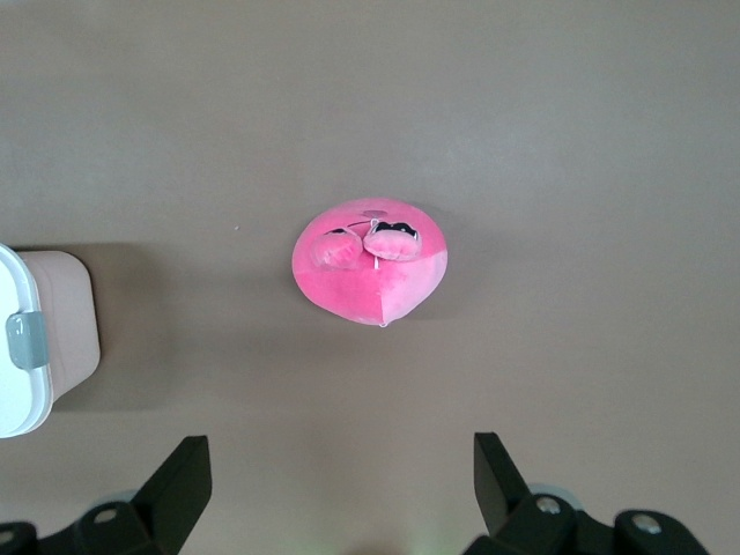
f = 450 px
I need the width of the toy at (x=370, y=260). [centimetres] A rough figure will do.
roughly 18cm
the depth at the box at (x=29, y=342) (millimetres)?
roughly 510mm
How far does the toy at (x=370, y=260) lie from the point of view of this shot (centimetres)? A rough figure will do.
roughly 46cm
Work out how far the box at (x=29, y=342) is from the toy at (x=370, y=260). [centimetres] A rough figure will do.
roughly 41cm
